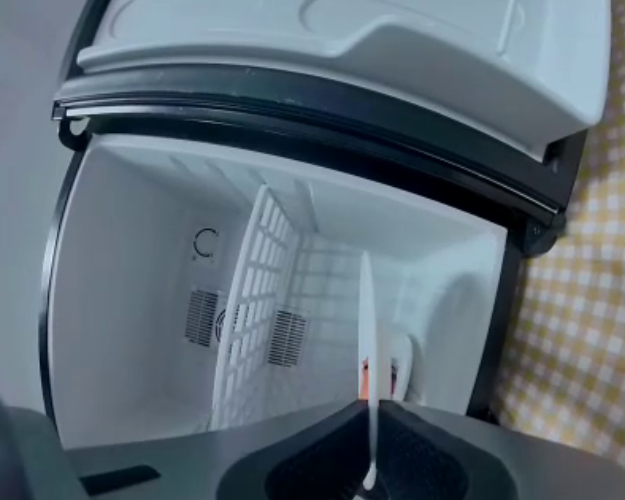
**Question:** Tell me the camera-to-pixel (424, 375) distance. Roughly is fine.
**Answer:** In this image, the depth of pixel (424, 375) is roughly 21 cm.

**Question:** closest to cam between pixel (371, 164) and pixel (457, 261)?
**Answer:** Depth-wise, of pixel (371, 164) and pixel (457, 261), the nearer is pixel (371, 164).

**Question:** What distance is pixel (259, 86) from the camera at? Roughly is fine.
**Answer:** Along the camera's viewing axis, pixel (259, 86) is 13 cm out.

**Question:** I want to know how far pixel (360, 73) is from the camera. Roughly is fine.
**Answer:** The distance from the camera to pixel (360, 73) is 12 cm.

